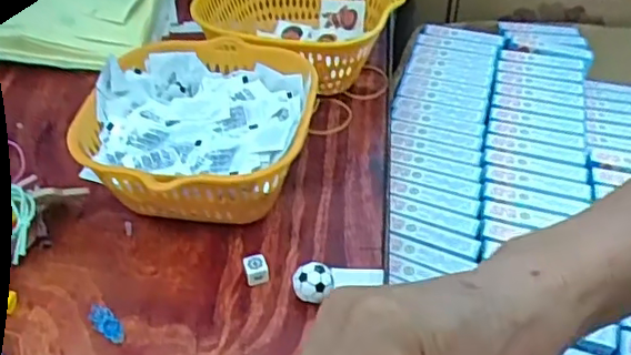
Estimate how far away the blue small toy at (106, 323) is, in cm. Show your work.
Edge pixels: (91, 305), (122, 342)
Actual size: about 2.6 cm
Size in pixels = sqrt((122 - 91)^2 + (342 - 305)^2) = 48 px
Focal length: about 650 px
Distance = focal length * actual size / size in pixels = 650 * 2.6 / 48 = 35.2 cm
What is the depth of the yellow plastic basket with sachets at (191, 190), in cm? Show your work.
Edge pixels: (66, 134), (307, 132)
Actual size: about 15.4 cm
Size in pixels = sqrt((307 - 66)^2 + (134 - 132)^2) = 241 px
Distance = focal length * actual size / size in pixels = 650 * 15.4 / 241 = 41.5 cm
